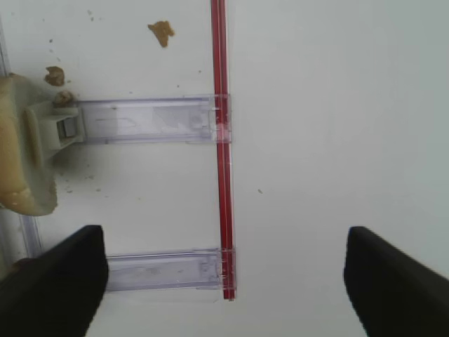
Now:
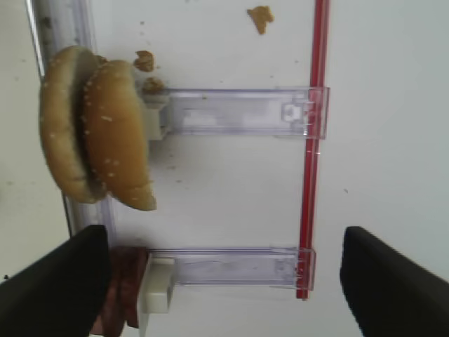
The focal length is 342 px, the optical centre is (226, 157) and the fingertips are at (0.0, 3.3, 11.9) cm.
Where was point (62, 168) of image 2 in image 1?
out of view
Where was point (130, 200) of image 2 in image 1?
[12, 205]
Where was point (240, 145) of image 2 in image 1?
[153, 152]
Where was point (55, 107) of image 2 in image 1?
out of view
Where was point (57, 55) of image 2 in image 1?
out of view
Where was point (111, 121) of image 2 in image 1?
out of view
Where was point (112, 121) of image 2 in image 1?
out of view
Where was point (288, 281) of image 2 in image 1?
[214, 282]
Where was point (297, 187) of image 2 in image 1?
[212, 189]
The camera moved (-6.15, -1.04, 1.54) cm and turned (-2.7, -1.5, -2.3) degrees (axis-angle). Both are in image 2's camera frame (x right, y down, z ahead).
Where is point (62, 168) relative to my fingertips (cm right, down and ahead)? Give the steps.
In image 1: out of view, so can't triangulate
Estimated depth ≈ 16.9 cm
Right of the camera = (x − centre x) × depth ÷ focal length = (62 − 226) × 16.9 ÷ 342 = -8.1 cm
Down from the camera = (y − centre y) × depth ÷ focal length = (168 − 157) × 16.9 ÷ 342 = 0.5 cm
Offset = (right, down, depth) − fingertips = (-8.1, 0.5, 16.9) − (0.0, 3.3, 11.9) = (-8.1, -2.8, 5.0) cm
Between the fingers? no
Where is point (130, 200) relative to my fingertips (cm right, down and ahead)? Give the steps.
In image 1: (12, 205)
Lens distortion: small
Without the rotation = (12, 205) rotated by (2.7, 1.5, 2.3) degrees = (24, 180)
Parallax in x = 24 − 130 = -106 px
Pixels from centre = 24 − 226 = -202 px
Depth = (focal length × move right − pixels from centre × move ahead) ÷ parallax = (342 × (-6.15) − (-202) × 1.54) ÷ (-106) = (-2103.3 − (-311.08)) ÷ (-106) = -1792.22 ÷ (-106) = 16.9 cm
Right of the camera = (x − centre x) × depth ÷ focal length = (130 − 226) × 16.9 ÷ 342 = -4.7 cm
Down from the camera = (y − centre y) × depth ÷ focal length = (200 − 157) × 16.9 ÷ 342 = 2.1 cm
Offset = (right, down, depth) − fingertips = (-4.7, 2.1, 16.9) − (0.0, 3.3, 11.9) = (-4.7, -1.2, 5.0) cm
Between the fingers? no
